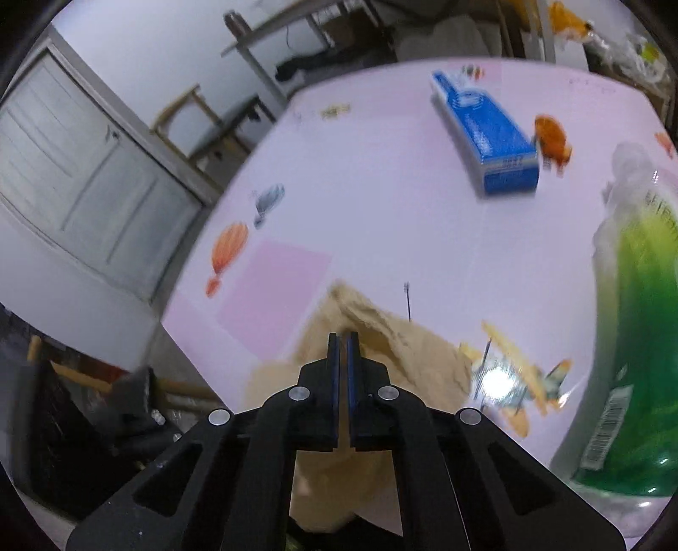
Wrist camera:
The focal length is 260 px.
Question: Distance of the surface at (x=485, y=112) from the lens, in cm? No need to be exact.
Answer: Approximately 16 centimeters

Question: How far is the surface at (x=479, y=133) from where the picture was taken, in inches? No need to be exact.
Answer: Approximately 6 inches

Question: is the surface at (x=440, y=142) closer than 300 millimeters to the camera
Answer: Yes

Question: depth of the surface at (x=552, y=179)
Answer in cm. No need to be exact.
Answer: Approximately 14 centimeters

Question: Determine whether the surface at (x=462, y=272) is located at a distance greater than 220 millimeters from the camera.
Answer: No

